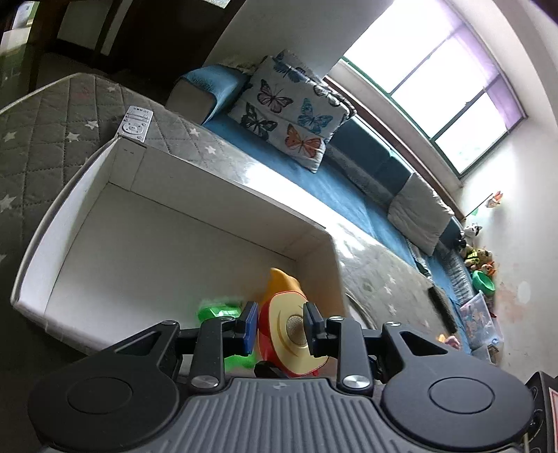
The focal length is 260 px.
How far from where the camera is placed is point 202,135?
0.421m

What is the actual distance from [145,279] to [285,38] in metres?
1.788

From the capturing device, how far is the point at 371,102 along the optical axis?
200.9cm

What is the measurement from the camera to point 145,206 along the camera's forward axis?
0.839 feet

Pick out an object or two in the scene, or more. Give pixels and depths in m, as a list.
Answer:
- white box (223, 202): 0.279 m

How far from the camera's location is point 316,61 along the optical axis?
1.422m

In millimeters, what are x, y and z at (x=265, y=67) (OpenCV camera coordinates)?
(-87, -1008, 1219)

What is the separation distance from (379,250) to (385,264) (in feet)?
0.129

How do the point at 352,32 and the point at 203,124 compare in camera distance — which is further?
the point at 352,32

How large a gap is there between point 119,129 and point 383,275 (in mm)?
547

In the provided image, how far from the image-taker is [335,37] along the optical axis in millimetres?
1286

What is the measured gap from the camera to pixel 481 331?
4.758ft

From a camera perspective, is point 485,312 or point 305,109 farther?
point 485,312

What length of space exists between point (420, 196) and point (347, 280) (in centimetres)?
172.1

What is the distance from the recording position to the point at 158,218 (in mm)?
259

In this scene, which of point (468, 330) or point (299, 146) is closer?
point (299, 146)

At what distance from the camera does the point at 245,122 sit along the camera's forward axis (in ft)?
4.244

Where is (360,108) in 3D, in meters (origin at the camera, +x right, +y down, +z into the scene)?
(0.645, -1.117, 1.841)
